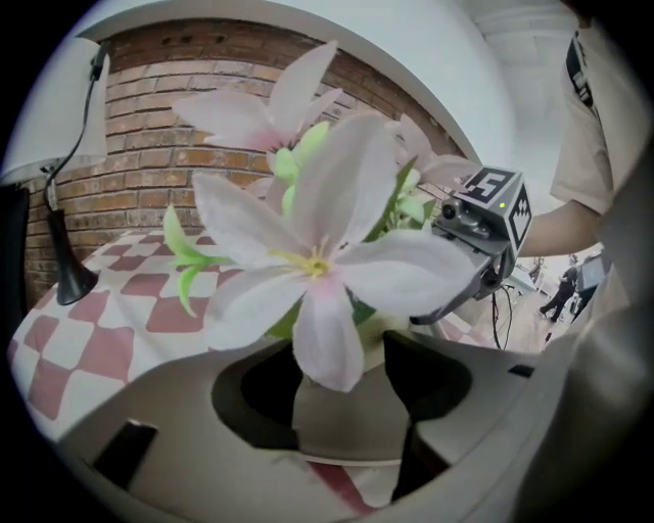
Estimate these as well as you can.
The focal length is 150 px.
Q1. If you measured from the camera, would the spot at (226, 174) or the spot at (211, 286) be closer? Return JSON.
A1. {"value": "spot at (211, 286)"}

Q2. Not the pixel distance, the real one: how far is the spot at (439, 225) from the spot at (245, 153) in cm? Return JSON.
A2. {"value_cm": 49.2}

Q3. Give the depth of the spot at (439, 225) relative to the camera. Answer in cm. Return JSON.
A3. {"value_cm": 18.1}

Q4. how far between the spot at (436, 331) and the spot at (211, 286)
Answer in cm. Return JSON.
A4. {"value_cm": 33.3}

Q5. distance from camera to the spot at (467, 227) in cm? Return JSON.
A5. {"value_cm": 13.7}

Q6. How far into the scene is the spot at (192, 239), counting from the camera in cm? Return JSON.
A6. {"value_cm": 31.1}

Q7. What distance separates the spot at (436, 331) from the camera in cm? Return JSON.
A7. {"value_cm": 17.4}

